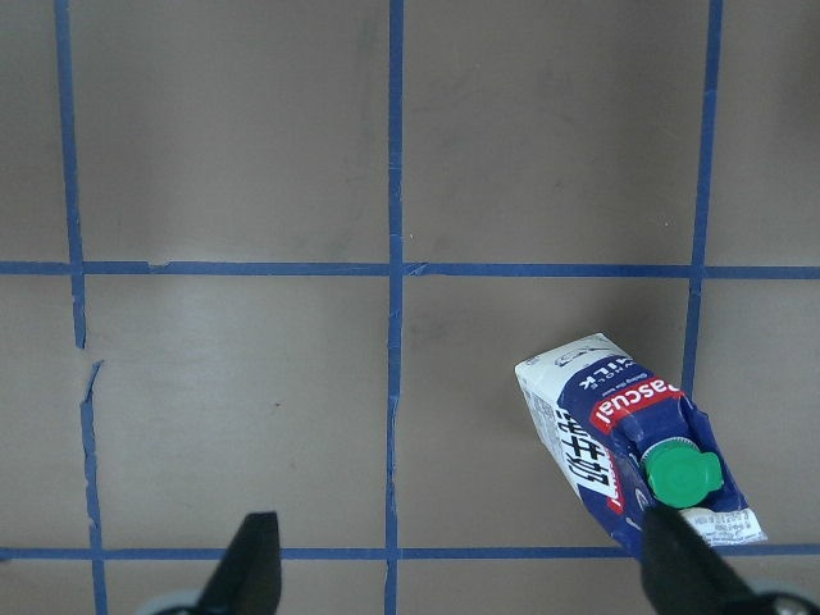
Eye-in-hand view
What forward advance puts the fingertips level with the green cap? -> 12.9 cm
Where's the green cap relative to the claw, left or right? -> right
